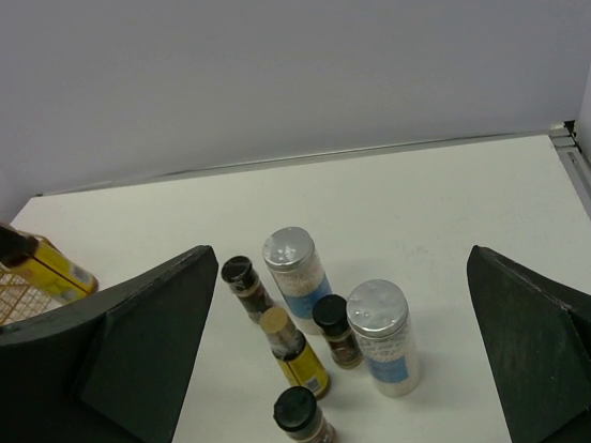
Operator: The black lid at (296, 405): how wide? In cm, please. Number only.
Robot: 3.9
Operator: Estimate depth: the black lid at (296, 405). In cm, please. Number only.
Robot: 38.5
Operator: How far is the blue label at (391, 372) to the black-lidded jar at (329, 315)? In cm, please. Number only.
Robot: 8.6
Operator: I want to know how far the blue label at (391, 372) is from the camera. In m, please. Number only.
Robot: 0.429
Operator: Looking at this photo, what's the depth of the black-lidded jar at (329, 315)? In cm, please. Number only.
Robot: 44.7
